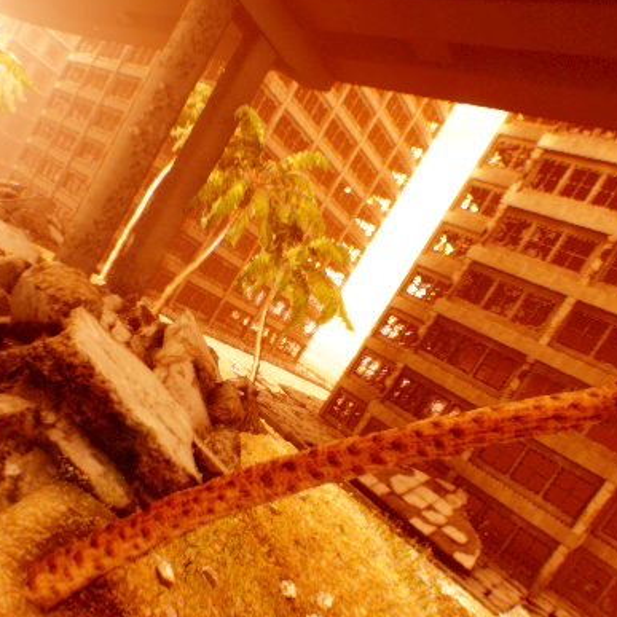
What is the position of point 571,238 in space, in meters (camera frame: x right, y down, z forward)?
(12.43, -3.17, 26.91)

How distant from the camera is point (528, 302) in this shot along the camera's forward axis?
95.3 ft

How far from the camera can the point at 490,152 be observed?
33863mm

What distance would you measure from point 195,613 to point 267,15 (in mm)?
22929

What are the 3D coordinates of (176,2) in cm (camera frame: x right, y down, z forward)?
(-720, -1608, 2826)

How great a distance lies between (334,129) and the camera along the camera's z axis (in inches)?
1941

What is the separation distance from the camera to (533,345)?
23.7 metres

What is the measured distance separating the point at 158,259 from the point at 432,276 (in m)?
17.2

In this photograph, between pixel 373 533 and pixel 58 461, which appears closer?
pixel 58 461

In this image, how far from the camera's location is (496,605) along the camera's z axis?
57.2ft

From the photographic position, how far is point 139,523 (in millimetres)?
4489

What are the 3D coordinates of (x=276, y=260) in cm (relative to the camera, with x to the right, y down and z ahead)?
(-144, -192, 2178)

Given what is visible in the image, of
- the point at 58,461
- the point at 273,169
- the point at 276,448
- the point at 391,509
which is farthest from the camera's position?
the point at 273,169

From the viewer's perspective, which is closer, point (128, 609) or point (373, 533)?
point (128, 609)

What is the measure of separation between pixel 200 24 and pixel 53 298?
16.1 metres

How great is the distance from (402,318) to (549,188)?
33.3 feet

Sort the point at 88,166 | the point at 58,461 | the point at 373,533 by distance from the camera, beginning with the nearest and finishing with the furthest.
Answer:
the point at 58,461 → the point at 373,533 → the point at 88,166

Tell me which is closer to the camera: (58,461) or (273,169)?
(58,461)

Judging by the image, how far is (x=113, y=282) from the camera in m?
22.7

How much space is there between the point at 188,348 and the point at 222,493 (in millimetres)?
8828

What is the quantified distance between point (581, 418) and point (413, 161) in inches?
2180

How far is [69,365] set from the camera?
6695mm

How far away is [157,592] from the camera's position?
19.5 ft
